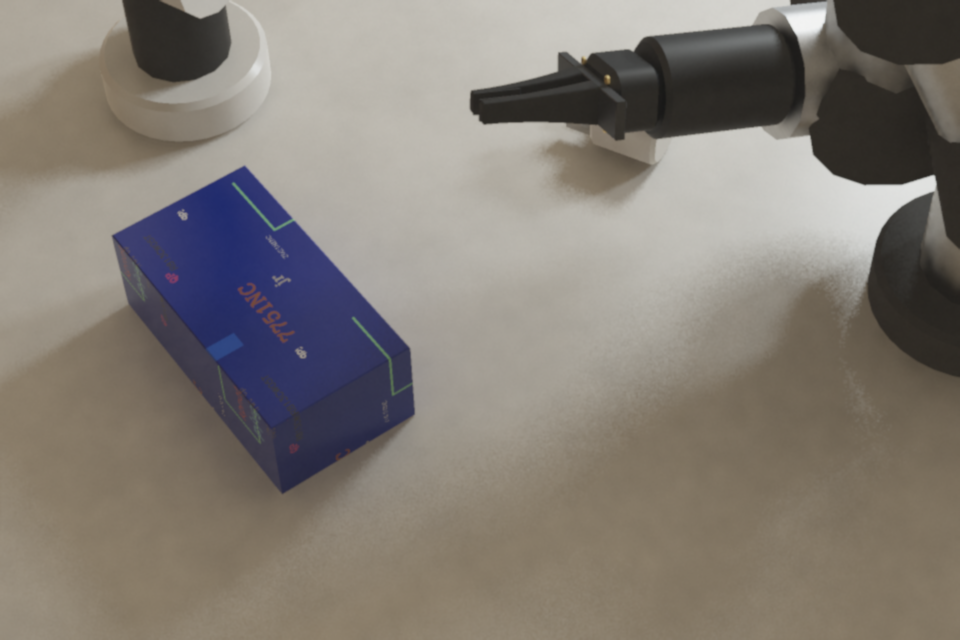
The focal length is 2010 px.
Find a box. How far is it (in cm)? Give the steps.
Location: (266, 327)
Opposite edges: (171, 204), (364, 443)
Apparent size = sqrt((364 - 171)^2 + (443 - 204)^2) = 307 px
Real size: about 18.5 cm
Distance from the camera = focal length * real size / apparent size = 2010 * 18.5 / 307 = 121.1 cm
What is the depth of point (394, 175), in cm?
128.8
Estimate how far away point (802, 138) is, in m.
1.302
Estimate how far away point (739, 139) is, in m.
1.303
